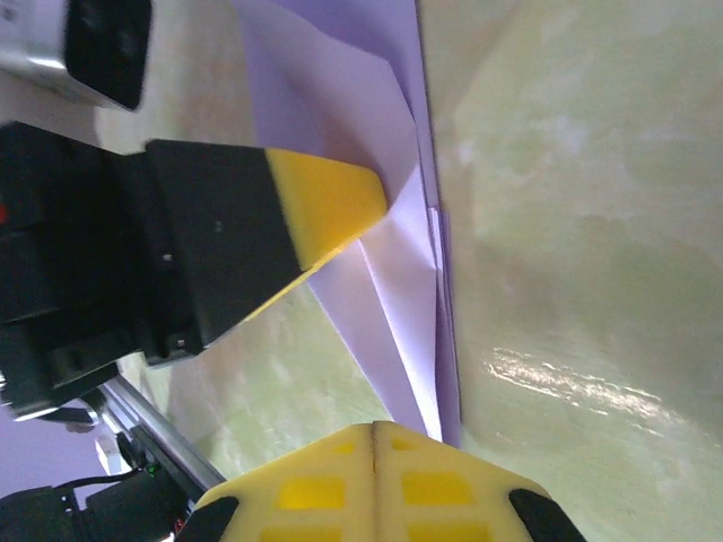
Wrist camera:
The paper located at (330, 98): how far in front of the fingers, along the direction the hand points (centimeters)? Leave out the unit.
10.0
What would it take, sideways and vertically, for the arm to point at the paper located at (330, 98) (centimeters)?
1.4 to the left, 6.2 up
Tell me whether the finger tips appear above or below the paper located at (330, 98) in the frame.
below
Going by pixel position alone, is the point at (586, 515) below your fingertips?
yes
